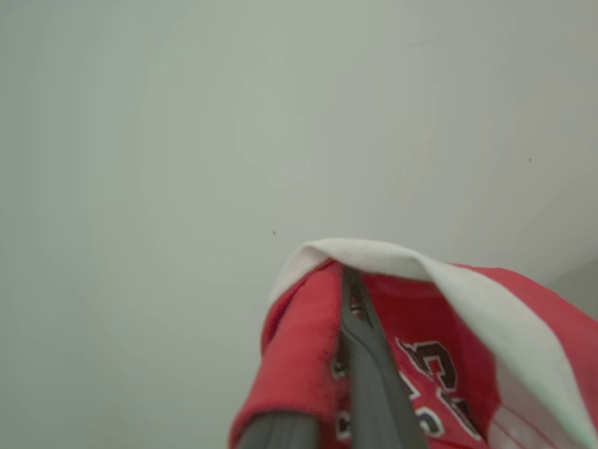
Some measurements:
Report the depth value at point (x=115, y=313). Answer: Point (x=115, y=313) sits about 0.629 meters away.
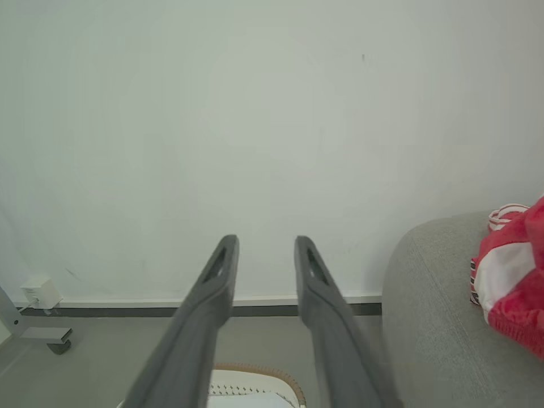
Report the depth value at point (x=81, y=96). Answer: Point (x=81, y=96) sits about 0.601 meters away.
